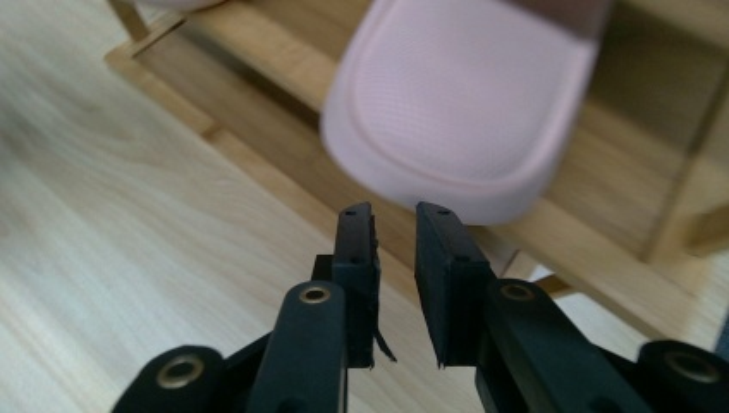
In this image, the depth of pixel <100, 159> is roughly 35.1 cm.
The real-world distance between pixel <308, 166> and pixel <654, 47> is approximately 26.2 cm.
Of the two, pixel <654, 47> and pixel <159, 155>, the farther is pixel <159, 155>.
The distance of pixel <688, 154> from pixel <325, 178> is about 25.8 cm.
